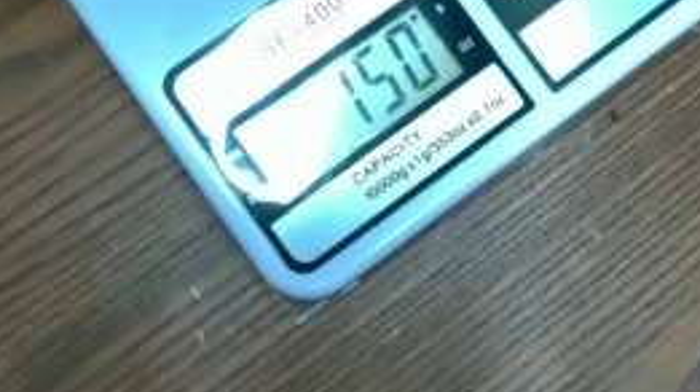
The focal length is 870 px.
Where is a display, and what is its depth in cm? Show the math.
Position in the image: (366, 89)
Endpoints: (252, 169), (440, 35)
Size in pixels = √((440 - 252)² + (169 - 35)²) = 231 px
True size ≈ 5.4 cm
Depth = focal length × true size / size in pixels = 870 × 5.4 / 231 = 20.3 cm
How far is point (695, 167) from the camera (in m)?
0.218
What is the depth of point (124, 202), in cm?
21.3
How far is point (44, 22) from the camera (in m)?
0.223
